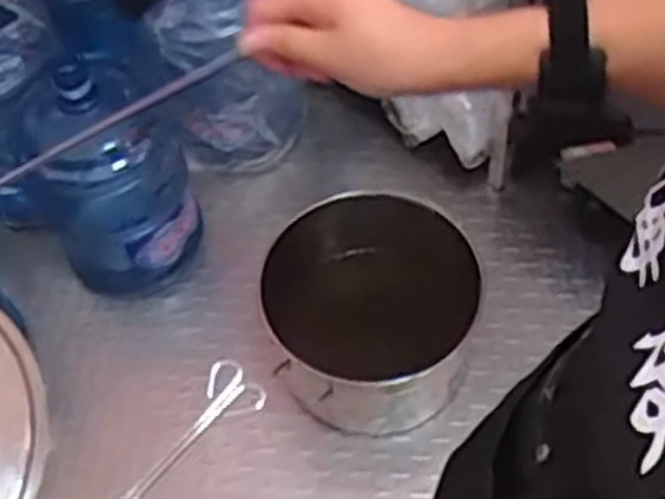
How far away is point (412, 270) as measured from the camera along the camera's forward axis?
4.810ft

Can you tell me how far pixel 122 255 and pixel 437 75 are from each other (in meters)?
1.104

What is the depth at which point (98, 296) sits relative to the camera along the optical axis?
5.571ft

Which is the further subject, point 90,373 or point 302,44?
point 90,373

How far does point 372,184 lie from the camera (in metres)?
1.767

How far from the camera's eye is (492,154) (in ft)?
5.396

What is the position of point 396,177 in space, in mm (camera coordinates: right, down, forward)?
(118, -133, 1760)

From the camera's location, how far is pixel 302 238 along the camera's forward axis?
150.7 cm

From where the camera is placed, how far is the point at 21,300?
65.36 inches

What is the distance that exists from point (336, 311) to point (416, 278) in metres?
0.133

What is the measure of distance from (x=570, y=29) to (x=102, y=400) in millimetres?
1262

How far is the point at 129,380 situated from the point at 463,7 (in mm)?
825

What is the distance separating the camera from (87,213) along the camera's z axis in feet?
4.764

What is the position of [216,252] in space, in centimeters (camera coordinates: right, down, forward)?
(-21.0, 0.5, 171.0)

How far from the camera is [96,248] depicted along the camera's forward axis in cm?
155.0

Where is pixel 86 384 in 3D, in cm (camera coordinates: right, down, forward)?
(-42.1, 23.2, 160.5)

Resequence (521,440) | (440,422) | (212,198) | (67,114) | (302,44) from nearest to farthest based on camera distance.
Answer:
1. (521,440)
2. (302,44)
3. (67,114)
4. (440,422)
5. (212,198)

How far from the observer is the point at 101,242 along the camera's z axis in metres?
1.528

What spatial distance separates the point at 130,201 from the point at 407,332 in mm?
472

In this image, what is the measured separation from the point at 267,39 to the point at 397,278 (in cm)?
93.4

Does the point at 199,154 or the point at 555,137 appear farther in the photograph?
the point at 199,154

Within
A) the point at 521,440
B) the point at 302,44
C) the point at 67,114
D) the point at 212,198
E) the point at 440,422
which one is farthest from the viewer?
the point at 212,198

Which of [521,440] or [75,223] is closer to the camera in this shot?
[521,440]
